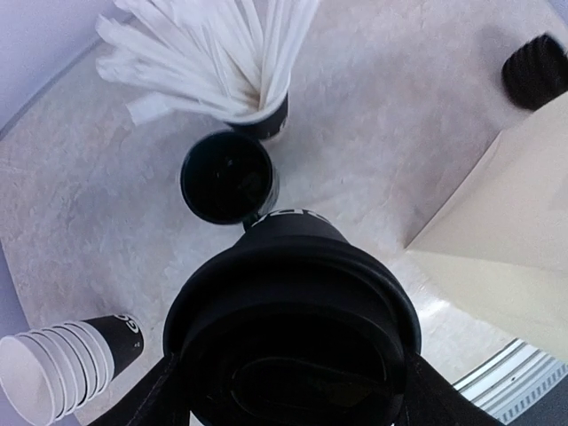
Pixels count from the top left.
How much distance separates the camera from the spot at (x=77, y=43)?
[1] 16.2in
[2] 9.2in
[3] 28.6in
[1]

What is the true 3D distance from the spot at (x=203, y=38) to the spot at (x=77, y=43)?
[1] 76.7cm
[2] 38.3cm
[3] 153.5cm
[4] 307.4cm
[2]

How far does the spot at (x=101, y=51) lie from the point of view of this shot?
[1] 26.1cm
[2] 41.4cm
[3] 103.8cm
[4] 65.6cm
[2]

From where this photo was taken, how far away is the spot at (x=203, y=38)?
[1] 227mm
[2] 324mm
[1]

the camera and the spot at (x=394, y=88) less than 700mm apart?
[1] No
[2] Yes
[2]

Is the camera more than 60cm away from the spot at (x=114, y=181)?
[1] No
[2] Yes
[1]

